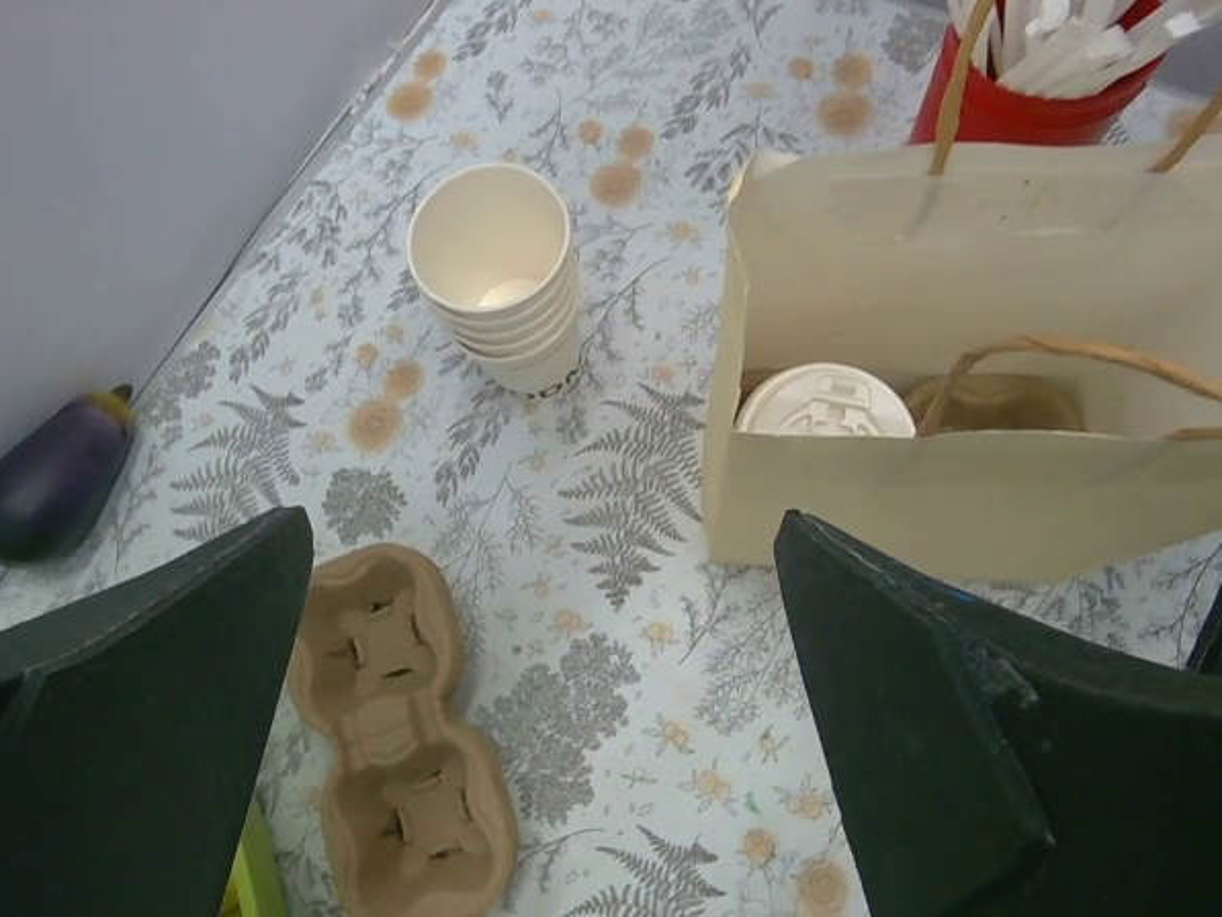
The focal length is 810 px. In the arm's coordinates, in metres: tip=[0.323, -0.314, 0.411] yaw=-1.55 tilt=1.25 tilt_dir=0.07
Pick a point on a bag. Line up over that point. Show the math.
Bag: pixel (883, 263)
Going straight down, the gripper lands at: (639, 678)
Gap right in the image ≈ 0.121 m
Gap up in the image ≈ 0.161 m
Image right, in the arm's axes = (cos(yaw), sin(yaw)) = (cos(-1.55), sin(-1.55)) = (0.021, -1.000)
Image up, in the arm's axes = (-sin(yaw), cos(yaw)) = (1.000, 0.021)
Move = gap right * image right + gap up * image up = 0.121 * (0.021, -1.000) + 0.161 * (1.000, 0.021) = (0.164, -0.118) m
New position = tip + move = (0.323, -0.314) + (0.164, -0.118) = (0.487, -0.432) m
Length of the move = sqrt(0.164^2 + (-0.118)^2) = 0.202 m
Lined up already (within 0.02 m)? 0.202 >= 0.02, so no
